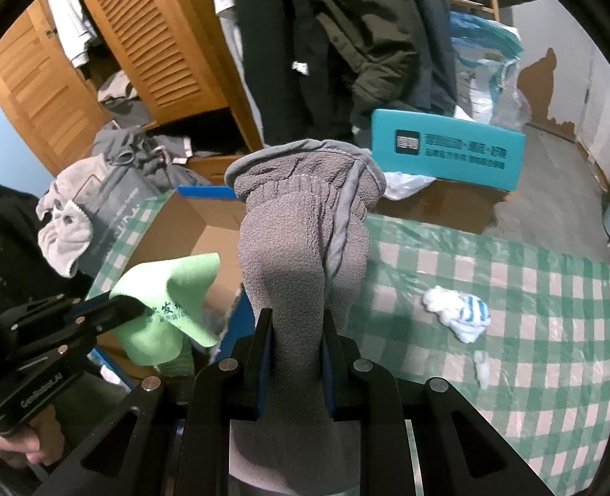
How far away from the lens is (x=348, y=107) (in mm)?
541

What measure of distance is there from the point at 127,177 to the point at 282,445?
74.3 centimetres

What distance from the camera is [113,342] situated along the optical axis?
0.962 ft

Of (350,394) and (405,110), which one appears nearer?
(350,394)

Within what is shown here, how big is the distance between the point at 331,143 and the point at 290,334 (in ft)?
0.312

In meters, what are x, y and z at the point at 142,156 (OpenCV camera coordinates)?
(-0.637, -0.368, 0.802)

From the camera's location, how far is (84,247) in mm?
453

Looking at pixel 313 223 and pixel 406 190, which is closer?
pixel 313 223

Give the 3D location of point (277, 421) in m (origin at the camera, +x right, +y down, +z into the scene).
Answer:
(-0.011, 0.077, 0.093)

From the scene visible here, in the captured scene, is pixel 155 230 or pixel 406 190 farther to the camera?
pixel 406 190

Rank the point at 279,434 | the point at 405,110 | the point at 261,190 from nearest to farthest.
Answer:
the point at 279,434 < the point at 261,190 < the point at 405,110

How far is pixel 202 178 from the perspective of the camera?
3.258 feet

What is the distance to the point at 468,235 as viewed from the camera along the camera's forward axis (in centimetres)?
31.3

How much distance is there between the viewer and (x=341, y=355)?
8.3 cm

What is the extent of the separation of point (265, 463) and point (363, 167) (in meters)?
0.163

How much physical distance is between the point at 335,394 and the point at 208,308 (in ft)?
1.133

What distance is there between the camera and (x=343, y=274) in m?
0.118

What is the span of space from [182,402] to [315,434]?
0.063 metres

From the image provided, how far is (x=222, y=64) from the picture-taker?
1.890 feet

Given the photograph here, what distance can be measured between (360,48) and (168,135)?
0.887 meters

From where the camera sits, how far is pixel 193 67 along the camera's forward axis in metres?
0.549

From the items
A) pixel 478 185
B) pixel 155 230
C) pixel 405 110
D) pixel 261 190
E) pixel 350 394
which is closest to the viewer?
pixel 350 394

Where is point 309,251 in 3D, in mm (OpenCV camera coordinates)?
(2, 1, 108)
